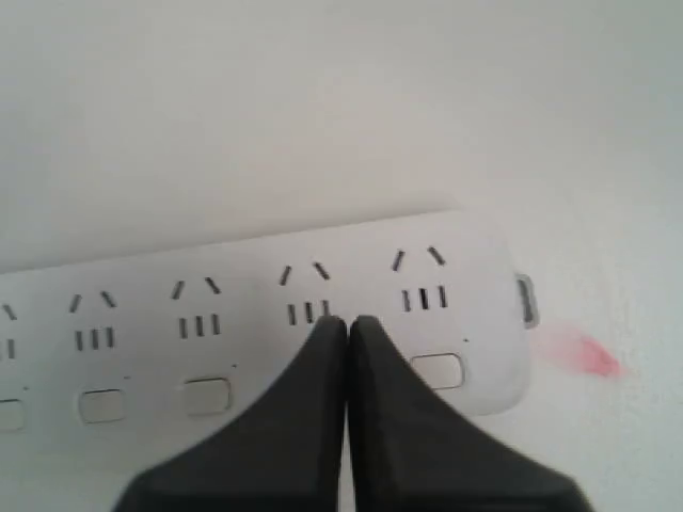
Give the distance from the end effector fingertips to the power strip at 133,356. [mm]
113 millimetres.
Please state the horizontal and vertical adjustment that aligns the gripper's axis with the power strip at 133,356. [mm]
Left 79 millimetres / down 40 millimetres.
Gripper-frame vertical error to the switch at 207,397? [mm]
Down 51 millimetres.
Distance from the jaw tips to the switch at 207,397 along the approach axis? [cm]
6.1 centimetres.
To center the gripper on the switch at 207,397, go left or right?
Left.
